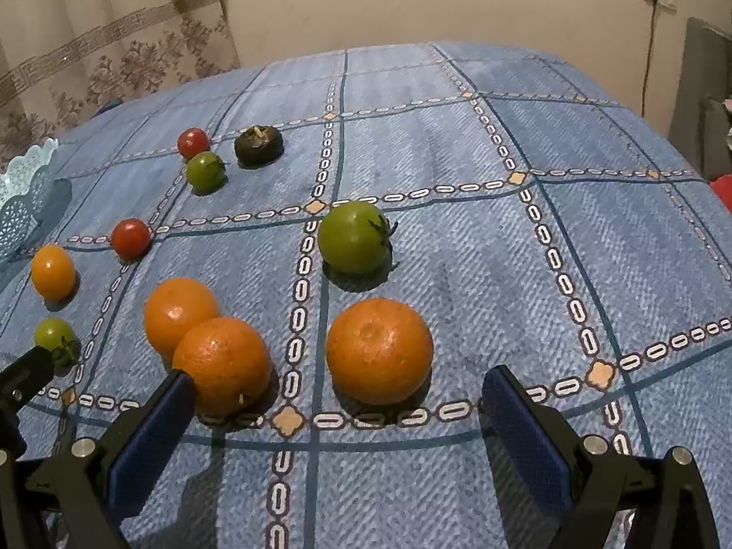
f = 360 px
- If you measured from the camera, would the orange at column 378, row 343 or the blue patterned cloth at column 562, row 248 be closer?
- The orange is nearer the lens.
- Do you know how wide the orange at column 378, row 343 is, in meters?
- It measures about 0.04 m.
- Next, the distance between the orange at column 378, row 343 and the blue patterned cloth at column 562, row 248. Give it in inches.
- It comes to 4 in.
